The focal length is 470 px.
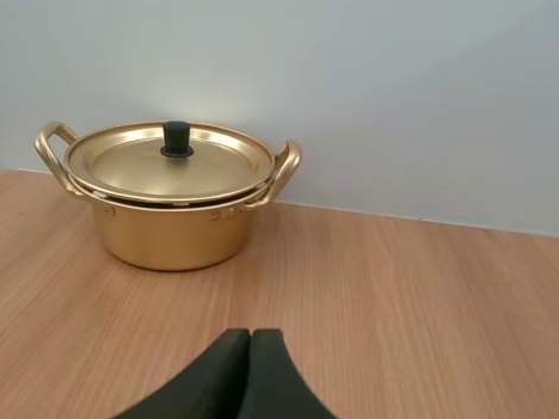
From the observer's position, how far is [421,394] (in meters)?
0.286

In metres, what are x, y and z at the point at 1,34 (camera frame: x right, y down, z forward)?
(-0.264, -0.167, 0.460)

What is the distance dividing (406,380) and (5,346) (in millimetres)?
259

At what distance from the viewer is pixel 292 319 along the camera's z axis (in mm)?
341

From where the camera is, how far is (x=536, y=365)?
31.5cm

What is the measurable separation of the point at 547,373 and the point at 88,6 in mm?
488

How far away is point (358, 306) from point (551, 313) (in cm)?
16.4

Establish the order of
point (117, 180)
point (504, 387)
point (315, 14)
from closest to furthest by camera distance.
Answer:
point (504, 387) < point (117, 180) < point (315, 14)

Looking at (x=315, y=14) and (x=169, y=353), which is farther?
(x=315, y=14)

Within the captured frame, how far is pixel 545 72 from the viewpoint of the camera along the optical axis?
417 mm

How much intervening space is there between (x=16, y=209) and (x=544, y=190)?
0.525m

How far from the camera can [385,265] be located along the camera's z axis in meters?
0.416

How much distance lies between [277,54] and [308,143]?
9.1 centimetres

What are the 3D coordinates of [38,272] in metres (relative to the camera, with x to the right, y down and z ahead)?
(-0.187, 0.050, 0.367)

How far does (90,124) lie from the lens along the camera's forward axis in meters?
0.492

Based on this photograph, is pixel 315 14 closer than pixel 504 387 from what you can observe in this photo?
No

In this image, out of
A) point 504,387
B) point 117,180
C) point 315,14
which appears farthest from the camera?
point 315,14

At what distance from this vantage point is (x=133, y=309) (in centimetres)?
33.8

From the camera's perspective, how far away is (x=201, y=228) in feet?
1.171

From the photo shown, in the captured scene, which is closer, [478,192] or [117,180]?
[117,180]

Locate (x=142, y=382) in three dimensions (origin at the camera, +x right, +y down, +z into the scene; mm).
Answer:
(-83, 105, 280)

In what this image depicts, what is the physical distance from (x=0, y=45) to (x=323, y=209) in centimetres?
35.5

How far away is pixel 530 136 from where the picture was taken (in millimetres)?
445
